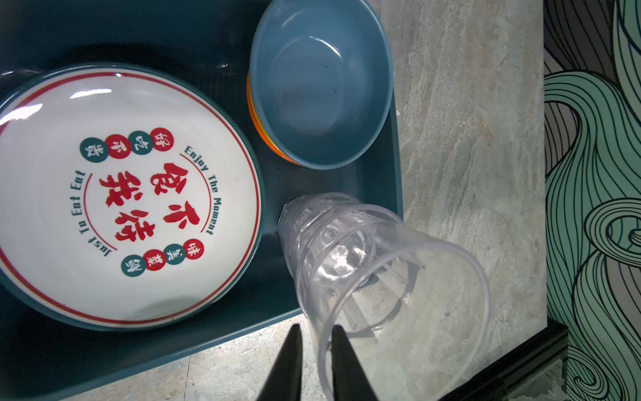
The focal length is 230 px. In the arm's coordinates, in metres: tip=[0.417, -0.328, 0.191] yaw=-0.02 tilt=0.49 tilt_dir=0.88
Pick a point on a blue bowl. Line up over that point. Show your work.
Blue bowl: at (319, 86)
Spot straight below the gripper: (265, 239)
Offset right in the image: about 0.043 m
Offset up in the image: about 0.141 m
Image right, in the arm's axes = (cos(yaw), sin(yaw)) = (cos(-0.02), sin(-0.02)) = (1.000, -0.020)
Image up, in the arm's axes = (-sin(yaw), cos(yaw)) = (0.020, 1.000)
Move = offset right * image right + offset up * image up = 0.043 * (1.000, -0.020) + 0.141 * (0.020, 1.000) = (0.046, 0.140) m
New position = tip + move = (0.417, -0.328) + (0.046, 0.140) = (0.463, -0.188) m
Distance to move = sqrt(0.046^2 + 0.140^2) = 0.147 m
Lined up already (within 0.02 m)? 0.147 >= 0.02, so no
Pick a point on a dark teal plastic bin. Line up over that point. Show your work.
Dark teal plastic bin: at (173, 340)
Spot straight below the gripper: (265, 239)
Offset right in the image: about -0.082 m
Offset up in the image: about -0.062 m
Image right, in the arm's axes = (cos(yaw), sin(yaw)) = (cos(-0.02), sin(-0.02)) = (1.000, -0.020)
Image up, in the arm's axes = (-sin(yaw), cos(yaw)) = (0.020, 1.000)
Move = offset right * image right + offset up * image up = -0.082 * (1.000, -0.020) + (-0.062) * (0.020, 1.000) = (-0.083, -0.060) m
New position = tip + move = (0.417, -0.328) + (-0.083, -0.060) = (0.334, -0.388) m
Distance to move = sqrt((-0.083)^2 + (-0.060)^2) = 0.102 m
Lined up already (within 0.02 m)? 0.102 >= 0.02, so no
